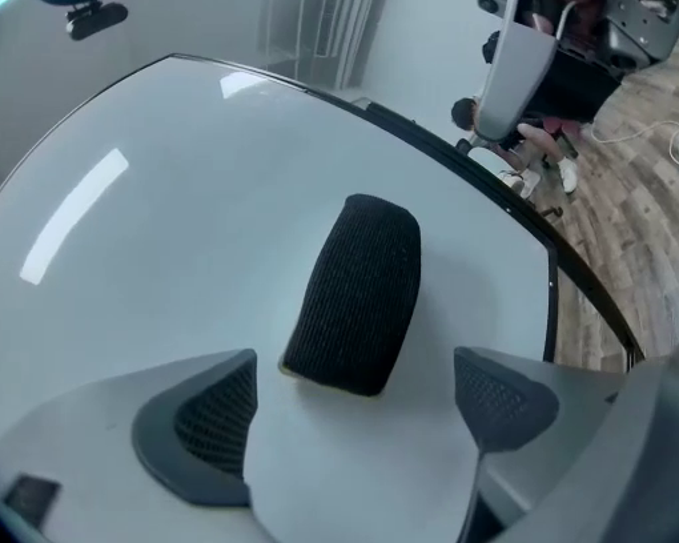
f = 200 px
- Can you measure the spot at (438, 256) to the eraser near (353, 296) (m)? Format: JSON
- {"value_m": 0.095}
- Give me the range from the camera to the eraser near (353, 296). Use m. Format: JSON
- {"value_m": 0.096}
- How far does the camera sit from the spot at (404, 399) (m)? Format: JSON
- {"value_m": 0.111}
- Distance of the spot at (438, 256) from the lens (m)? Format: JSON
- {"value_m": 0.151}
